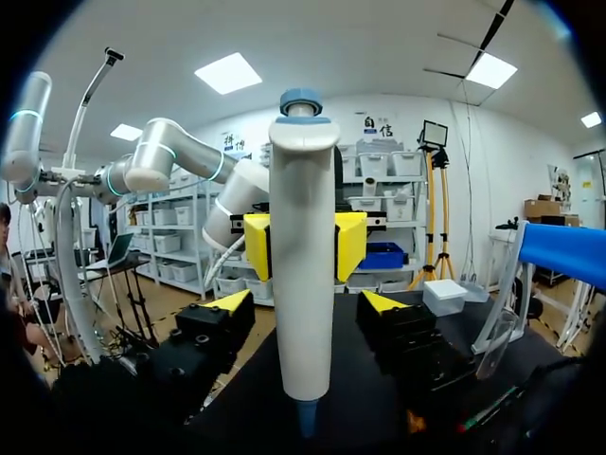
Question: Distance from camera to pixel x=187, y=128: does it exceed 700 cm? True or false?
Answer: false

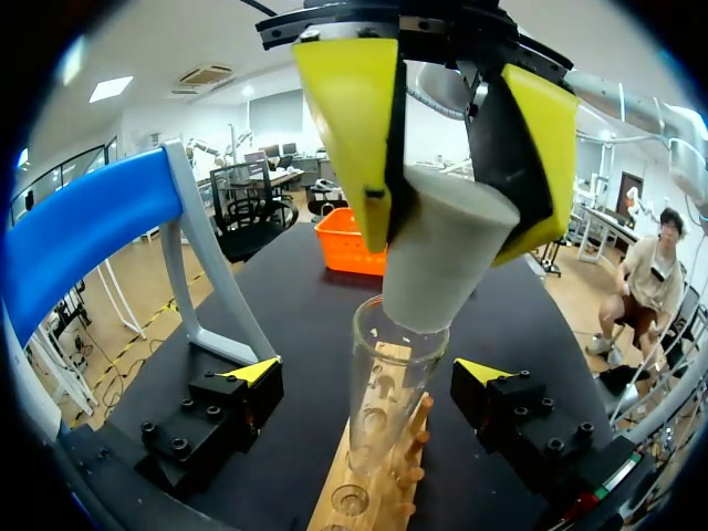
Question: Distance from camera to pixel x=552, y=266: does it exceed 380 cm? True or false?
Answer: false

